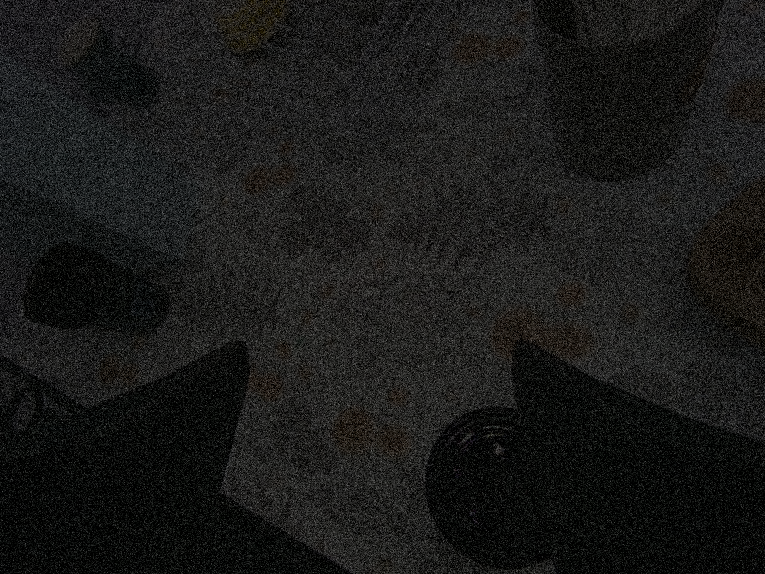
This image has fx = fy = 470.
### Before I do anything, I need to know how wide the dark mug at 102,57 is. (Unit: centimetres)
7.6

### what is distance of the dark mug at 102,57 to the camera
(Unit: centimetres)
63.2

